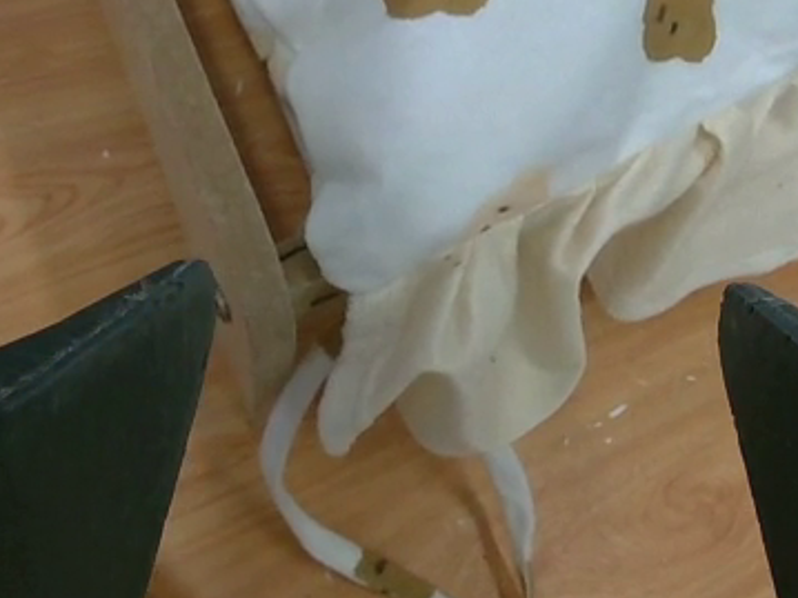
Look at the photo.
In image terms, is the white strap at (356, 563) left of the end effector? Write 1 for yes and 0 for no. 1
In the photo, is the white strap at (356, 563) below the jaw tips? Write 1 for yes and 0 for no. 1.
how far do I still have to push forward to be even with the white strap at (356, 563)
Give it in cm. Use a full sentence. The fingertips would draw level with the white strap at (356, 563) after a forward move of 1.3 cm.
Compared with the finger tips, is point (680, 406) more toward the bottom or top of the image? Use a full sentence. Point (680, 406) is nearer the bottom of the image than the finger tips.
